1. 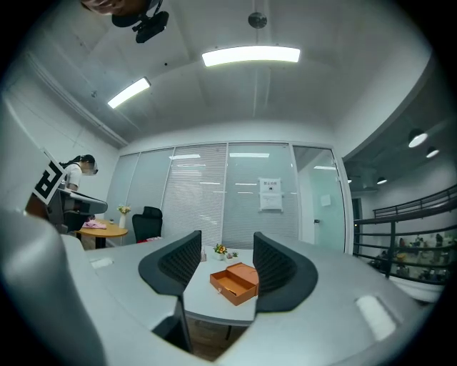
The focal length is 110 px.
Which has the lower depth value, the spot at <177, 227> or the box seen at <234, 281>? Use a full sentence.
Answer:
Measured from the camera, the closer of the spot at <177, 227> and the box seen at <234, 281> is the box seen at <234, 281>.
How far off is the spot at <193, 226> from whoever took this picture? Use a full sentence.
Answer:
The spot at <193, 226> has a depth from the camera of 1.48 m.
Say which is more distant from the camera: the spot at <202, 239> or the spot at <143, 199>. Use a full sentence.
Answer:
Between the spot at <202, 239> and the spot at <143, 199>, the greater distance from the camera belongs to the spot at <143, 199>.
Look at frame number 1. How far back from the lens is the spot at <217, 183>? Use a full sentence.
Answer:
The range from the camera to the spot at <217, 183> is 1.63 m.
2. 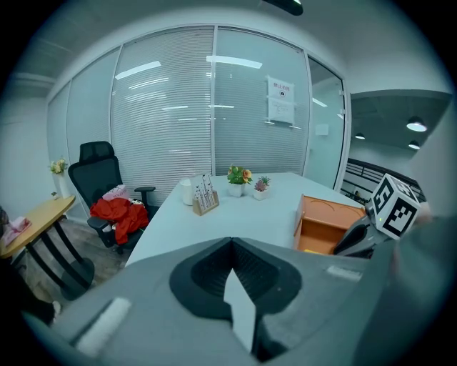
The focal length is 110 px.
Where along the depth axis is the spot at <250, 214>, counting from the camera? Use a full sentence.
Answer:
From the viewpoint of this photo, the spot at <250, 214> is 0.37 m away.
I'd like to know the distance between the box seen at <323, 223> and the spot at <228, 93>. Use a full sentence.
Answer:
The actual distance between the box seen at <323, 223> and the spot at <228, 93> is close to 1.09 m.
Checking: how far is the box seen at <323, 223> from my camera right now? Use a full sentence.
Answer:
The box seen at <323, 223> lies at roughly 0.21 m from the camera.
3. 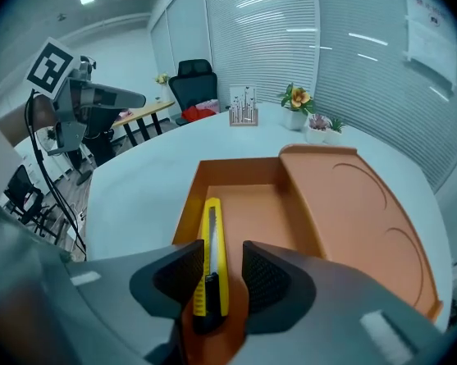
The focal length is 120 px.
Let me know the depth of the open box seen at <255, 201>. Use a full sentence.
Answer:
The open box seen at <255, 201> lies at roughly 0.18 m from the camera.
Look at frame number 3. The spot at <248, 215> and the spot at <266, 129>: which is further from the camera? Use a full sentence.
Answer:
Given the spot at <248, 215> and the spot at <266, 129>, the farther one from the lens is the spot at <266, 129>.
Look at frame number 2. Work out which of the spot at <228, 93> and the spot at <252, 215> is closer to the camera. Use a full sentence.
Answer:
Of the spot at <252, 215> and the spot at <228, 93>, the one nearer the lens is the spot at <252, 215>.
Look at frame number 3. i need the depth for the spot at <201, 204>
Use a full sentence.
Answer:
The z-distance from the camera to the spot at <201, 204> is 0.17 m.
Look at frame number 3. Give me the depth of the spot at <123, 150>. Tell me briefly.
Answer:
The spot at <123, 150> sits 2.09 m from the camera.
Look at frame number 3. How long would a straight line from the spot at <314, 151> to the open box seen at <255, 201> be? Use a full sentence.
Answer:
distance from the spot at <314, 151> to the open box seen at <255, 201> is roughly 0.11 m
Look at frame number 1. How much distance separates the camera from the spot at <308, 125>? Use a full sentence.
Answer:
The camera sees the spot at <308, 125> at a depth of 1.70 m.
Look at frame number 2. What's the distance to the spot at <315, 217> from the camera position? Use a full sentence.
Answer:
The distance between the lens and the spot at <315, 217> is 0.24 m.
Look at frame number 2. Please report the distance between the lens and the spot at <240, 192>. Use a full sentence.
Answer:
The photo places the spot at <240, 192> at a depth of 0.48 m.
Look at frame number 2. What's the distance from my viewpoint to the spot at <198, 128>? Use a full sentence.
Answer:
The spot at <198, 128> lies at roughly 0.85 m from the camera.
